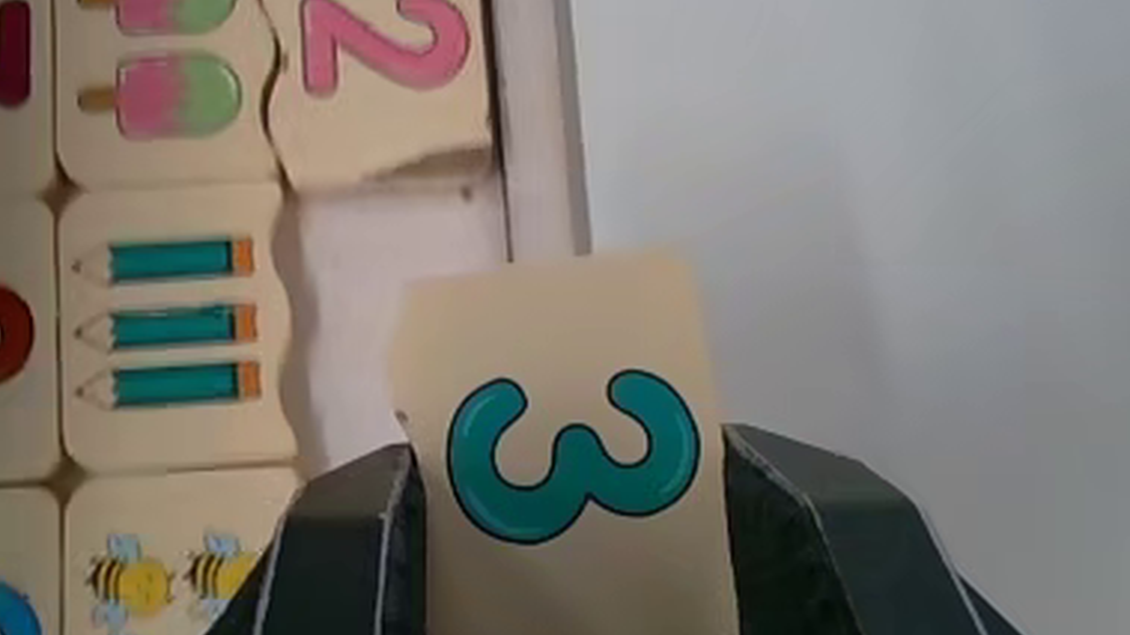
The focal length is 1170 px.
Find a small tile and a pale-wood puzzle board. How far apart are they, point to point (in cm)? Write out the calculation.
Small tile: at (383, 96), depth ≈ 14.9 cm
Pale-wood puzzle board: at (338, 415), depth ≈ 14.4 cm
Offset across the image ≈ 4.1 cm
Depth offset = 14.9 − 14.4 = 0.5 cm
Distance = √(offset across the image² + depth offset²) = √(4.1² + 0.5²) = 4.1 cm
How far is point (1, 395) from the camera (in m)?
0.141
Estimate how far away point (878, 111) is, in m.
0.155
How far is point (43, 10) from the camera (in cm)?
14.8
